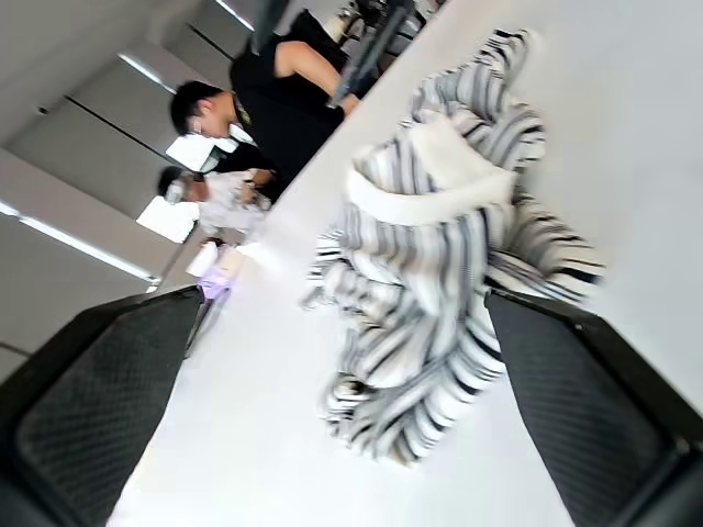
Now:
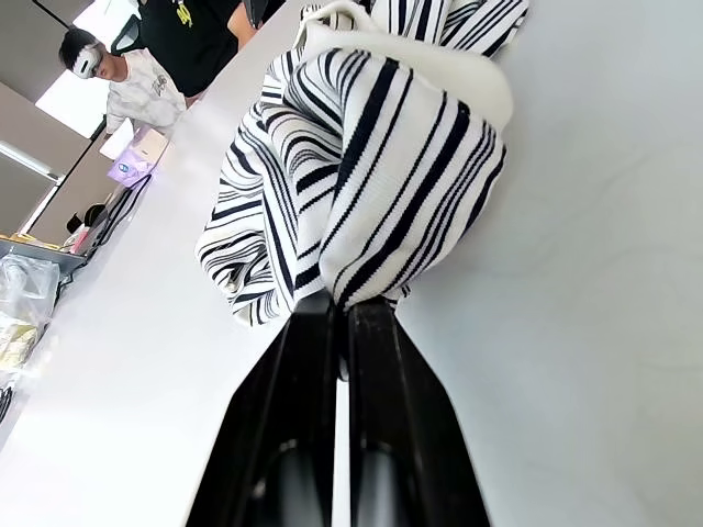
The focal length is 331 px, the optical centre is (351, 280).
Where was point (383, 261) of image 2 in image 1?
moved
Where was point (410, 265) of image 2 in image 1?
moved
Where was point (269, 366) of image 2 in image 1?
on the gripper
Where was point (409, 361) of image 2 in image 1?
on the gripper
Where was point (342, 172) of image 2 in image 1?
moved
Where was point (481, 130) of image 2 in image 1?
moved
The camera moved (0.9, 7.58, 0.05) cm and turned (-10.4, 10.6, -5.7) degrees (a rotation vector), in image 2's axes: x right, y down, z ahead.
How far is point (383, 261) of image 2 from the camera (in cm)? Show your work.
Same point in image 1: it moved, so can't triangulate
Depth by eye ≈ 8.5 cm
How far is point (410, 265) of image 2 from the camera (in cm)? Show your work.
Same point in image 1: it moved, so can't triangulate
Depth by eye ≈ 8.9 cm
